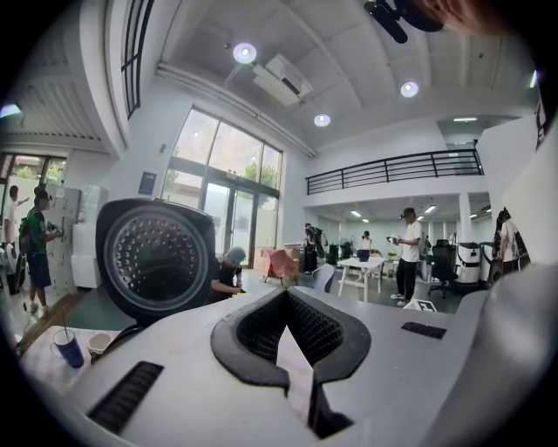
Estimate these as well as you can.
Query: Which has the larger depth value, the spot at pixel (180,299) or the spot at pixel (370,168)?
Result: The spot at pixel (370,168).
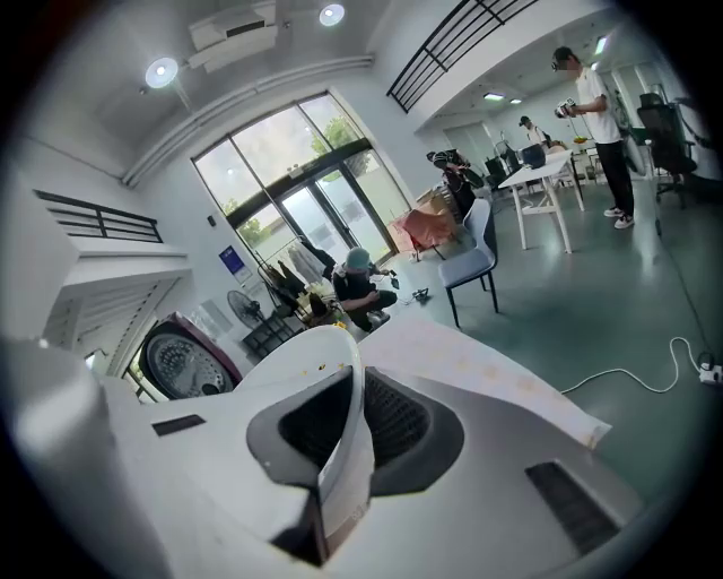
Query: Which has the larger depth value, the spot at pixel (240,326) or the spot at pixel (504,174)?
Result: The spot at pixel (504,174).
